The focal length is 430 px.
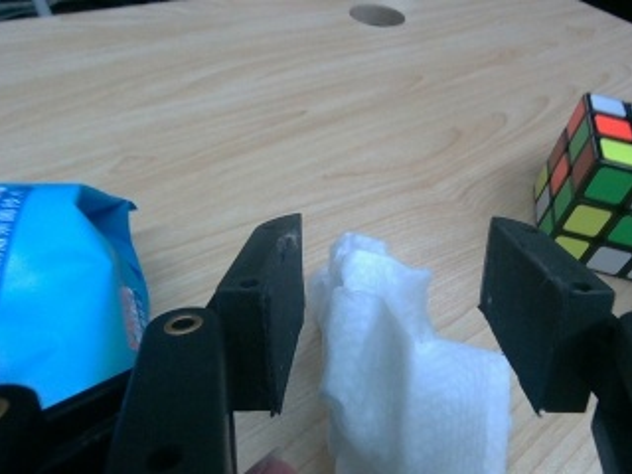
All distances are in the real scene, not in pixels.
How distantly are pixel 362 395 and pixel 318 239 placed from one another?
106 mm

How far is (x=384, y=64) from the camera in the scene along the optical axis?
311 millimetres

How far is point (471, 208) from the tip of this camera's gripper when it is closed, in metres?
0.12

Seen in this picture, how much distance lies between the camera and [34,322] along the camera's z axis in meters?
0.10

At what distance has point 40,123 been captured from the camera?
242 millimetres

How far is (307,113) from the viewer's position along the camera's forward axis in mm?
262

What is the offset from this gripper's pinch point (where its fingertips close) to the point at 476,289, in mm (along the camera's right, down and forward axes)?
(48, 20, 67)

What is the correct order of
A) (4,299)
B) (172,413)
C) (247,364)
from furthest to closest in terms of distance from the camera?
(4,299)
(247,364)
(172,413)

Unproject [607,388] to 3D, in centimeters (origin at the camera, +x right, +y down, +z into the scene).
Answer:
(4.7, 2.5, 6.5)

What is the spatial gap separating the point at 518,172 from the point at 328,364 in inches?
7.40

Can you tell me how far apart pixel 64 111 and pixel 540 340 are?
267 mm

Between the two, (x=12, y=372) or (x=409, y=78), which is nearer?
(x=12, y=372)

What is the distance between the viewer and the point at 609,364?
65 millimetres

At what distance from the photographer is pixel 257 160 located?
229 mm

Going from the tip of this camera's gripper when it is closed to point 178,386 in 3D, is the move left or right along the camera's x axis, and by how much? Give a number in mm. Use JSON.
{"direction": "left", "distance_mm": 38}

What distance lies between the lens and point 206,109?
259mm

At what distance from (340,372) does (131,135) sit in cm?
19.7

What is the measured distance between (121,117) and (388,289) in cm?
20.8

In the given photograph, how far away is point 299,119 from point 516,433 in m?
0.20

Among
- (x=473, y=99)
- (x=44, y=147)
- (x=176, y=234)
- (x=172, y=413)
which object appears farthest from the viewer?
(x=473, y=99)

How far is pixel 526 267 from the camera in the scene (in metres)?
0.08

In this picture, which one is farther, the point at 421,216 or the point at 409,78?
the point at 409,78

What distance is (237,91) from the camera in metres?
0.28

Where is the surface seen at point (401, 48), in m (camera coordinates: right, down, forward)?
(0.068, -0.149, 0.332)

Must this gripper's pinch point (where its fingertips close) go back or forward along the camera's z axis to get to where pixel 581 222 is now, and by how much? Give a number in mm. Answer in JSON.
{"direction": "forward", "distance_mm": 59}

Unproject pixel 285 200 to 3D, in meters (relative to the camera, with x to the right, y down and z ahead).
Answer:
(-0.014, -0.018, 0.210)

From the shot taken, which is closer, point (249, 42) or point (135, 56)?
point (135, 56)
